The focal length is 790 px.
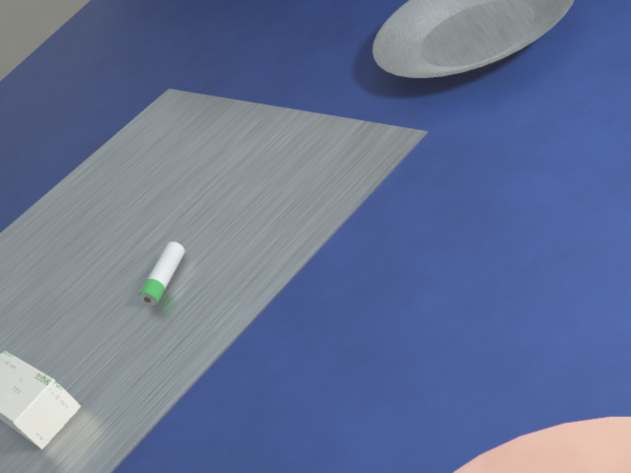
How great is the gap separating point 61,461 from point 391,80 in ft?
1.257

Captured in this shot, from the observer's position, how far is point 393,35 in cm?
67.5

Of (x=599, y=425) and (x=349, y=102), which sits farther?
(x=349, y=102)

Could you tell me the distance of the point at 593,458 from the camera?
0.326 m

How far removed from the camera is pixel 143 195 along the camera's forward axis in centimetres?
68.1

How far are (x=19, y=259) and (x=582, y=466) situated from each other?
52.1cm

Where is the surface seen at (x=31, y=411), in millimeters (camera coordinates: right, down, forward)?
(-173, 107, 484)

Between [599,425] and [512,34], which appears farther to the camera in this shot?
[512,34]

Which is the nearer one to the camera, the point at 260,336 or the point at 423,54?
the point at 260,336

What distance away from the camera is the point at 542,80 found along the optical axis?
0.565m

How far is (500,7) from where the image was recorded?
0.659m

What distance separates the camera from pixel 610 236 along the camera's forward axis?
1.417ft

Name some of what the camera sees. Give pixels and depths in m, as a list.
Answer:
- battery (162, 273): 0.561 m
- plate (460, 33): 0.653 m
- box (33, 401): 0.484 m

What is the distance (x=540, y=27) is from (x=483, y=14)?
3.07 inches

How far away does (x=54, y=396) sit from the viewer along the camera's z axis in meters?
0.494

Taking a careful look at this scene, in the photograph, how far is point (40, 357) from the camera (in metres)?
0.568

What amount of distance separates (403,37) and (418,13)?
0.112 ft

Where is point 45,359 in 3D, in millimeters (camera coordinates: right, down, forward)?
(-192, 87, 564)
